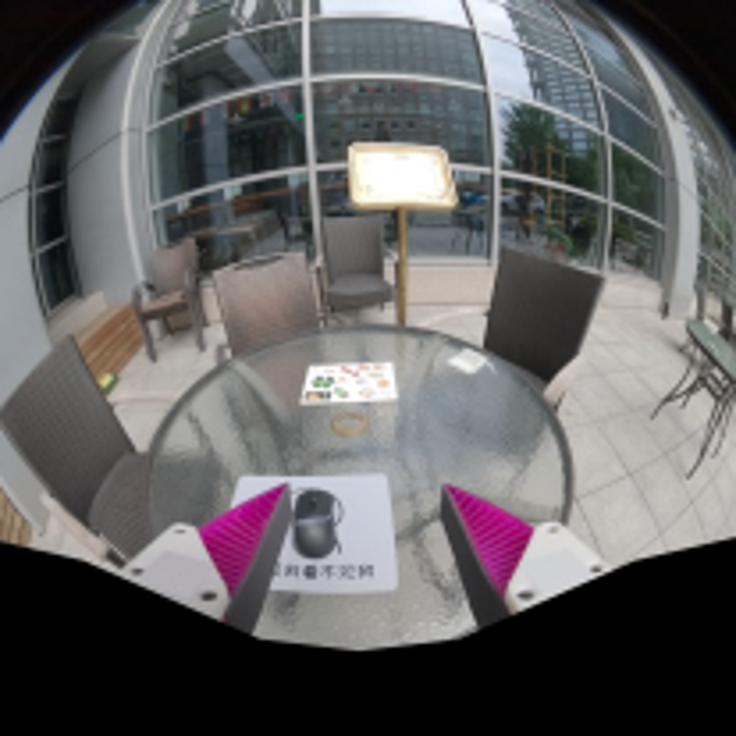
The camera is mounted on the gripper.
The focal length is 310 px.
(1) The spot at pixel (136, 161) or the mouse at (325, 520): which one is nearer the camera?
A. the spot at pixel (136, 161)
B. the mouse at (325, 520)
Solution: B
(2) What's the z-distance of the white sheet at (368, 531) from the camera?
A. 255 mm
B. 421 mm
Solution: B
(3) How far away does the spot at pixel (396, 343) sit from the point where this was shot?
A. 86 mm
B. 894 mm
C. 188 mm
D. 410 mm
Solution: B
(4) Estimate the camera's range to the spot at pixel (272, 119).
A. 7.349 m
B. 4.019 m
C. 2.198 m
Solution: C
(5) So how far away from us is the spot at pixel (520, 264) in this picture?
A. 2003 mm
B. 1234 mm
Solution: B
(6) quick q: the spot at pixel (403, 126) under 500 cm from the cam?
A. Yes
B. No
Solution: A
